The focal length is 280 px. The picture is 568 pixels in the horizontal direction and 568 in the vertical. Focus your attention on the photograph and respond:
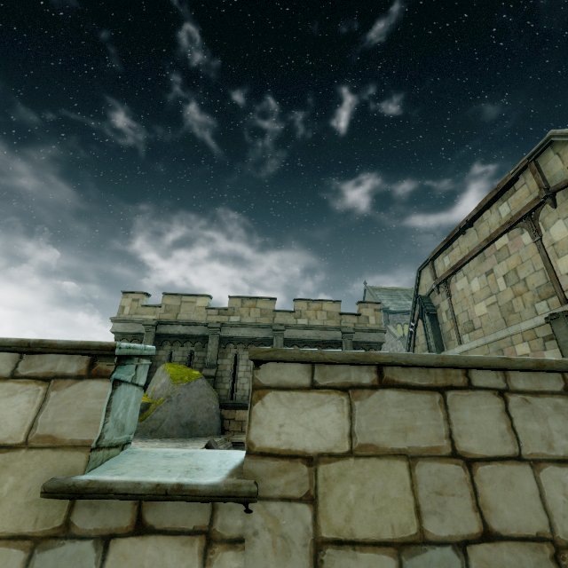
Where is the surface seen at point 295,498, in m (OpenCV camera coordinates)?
(0.07, 1.26, 1.67)

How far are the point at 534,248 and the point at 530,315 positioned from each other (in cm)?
258

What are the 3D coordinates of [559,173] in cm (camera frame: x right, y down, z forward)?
(970, -389, 1000)

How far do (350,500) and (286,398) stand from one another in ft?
2.23

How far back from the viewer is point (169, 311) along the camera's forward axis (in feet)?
48.6

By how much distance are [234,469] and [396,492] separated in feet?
3.31

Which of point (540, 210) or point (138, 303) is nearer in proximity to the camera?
point (540, 210)

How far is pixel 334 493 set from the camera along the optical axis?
1691mm

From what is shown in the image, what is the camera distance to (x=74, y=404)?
1829 mm

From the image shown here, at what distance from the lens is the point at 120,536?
5.13ft

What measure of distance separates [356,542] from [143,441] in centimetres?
912

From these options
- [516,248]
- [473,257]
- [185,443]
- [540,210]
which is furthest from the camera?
[473,257]

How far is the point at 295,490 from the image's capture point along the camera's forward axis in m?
1.68

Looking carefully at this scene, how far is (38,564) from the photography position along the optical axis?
1498mm

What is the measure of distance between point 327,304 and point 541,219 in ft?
30.7

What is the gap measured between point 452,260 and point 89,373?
17.7 m

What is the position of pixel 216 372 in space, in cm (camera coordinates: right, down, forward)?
(-326, 429, 1380)

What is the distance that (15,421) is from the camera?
177 centimetres

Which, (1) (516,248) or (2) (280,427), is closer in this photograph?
(2) (280,427)

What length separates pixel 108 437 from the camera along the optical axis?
192 cm

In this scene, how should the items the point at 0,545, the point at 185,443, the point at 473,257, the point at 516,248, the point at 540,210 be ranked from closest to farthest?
the point at 0,545, the point at 185,443, the point at 540,210, the point at 516,248, the point at 473,257

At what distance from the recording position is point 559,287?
9.77m
